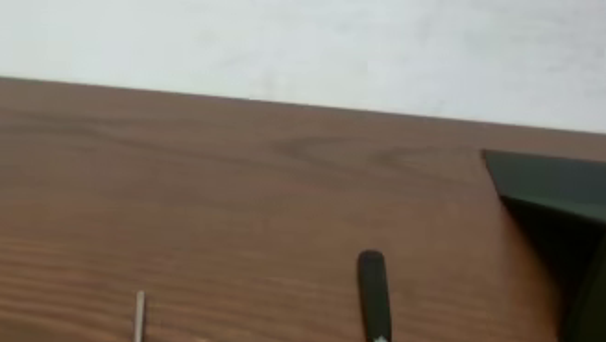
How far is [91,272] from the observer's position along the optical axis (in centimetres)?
37.2

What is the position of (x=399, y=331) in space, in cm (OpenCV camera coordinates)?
(5.6, 9.4, 35.3)

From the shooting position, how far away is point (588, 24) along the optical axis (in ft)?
1.861

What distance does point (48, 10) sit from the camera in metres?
0.595

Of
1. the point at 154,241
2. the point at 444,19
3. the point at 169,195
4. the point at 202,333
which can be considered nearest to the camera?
the point at 202,333

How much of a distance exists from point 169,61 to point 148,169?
164 mm

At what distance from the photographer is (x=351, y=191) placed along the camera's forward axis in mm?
484

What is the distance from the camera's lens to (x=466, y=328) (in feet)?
1.182

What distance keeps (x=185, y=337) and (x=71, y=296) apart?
0.079 meters

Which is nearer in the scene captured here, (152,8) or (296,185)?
(296,185)

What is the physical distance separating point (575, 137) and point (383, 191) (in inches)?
9.37

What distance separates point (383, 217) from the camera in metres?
0.456

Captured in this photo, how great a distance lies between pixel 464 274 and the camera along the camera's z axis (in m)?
0.407

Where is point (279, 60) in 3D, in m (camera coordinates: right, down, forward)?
(-0.025, -0.109, 0.602)

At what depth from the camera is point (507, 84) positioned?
23.57 inches

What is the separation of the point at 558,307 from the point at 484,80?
10.81 inches

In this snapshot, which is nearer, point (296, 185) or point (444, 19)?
point (296, 185)

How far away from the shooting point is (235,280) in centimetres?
37.8

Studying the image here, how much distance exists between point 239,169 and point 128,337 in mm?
205

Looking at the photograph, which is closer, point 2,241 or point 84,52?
point 2,241

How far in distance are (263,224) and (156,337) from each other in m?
0.131

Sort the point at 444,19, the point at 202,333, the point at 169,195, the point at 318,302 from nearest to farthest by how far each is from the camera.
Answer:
the point at 202,333
the point at 318,302
the point at 169,195
the point at 444,19

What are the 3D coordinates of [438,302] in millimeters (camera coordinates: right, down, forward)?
(84, 82, 380)
